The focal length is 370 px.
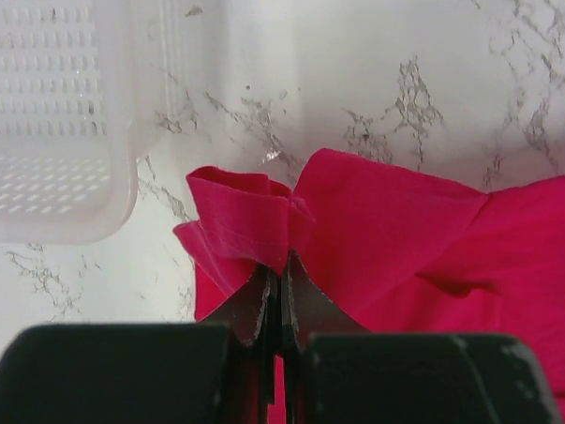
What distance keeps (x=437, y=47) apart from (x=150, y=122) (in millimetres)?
207

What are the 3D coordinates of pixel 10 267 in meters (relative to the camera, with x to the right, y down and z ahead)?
(-0.252, 0.052, 0.338)

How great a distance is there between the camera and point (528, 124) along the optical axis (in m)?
0.238

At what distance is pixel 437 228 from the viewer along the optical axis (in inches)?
8.33

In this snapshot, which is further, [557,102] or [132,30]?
[557,102]

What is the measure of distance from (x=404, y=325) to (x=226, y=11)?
252mm

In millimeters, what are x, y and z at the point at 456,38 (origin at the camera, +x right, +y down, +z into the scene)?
(111, -110, 231)

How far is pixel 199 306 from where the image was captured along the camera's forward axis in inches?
12.16

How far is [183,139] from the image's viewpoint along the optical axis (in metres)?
0.277

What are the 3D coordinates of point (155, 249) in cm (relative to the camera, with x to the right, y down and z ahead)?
(-10.7, 3.1, 30.8)

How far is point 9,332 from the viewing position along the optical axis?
361mm

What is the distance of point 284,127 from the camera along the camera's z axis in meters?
0.263

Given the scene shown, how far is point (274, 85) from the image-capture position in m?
0.256

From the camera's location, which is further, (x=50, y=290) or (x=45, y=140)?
(x=50, y=290)

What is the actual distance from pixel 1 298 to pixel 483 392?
0.435 metres

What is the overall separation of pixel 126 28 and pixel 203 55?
0.323 feet

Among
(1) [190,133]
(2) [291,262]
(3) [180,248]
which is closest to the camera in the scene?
(2) [291,262]

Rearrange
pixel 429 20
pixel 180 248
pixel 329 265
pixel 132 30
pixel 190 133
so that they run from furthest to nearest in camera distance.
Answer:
pixel 180 248 > pixel 190 133 > pixel 429 20 > pixel 329 265 > pixel 132 30

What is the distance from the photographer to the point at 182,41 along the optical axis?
10.12 inches

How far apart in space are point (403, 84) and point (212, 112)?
135 mm

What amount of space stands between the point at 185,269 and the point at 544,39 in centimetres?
30.1

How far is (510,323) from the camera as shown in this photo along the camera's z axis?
0.868 ft

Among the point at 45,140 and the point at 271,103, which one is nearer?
the point at 271,103
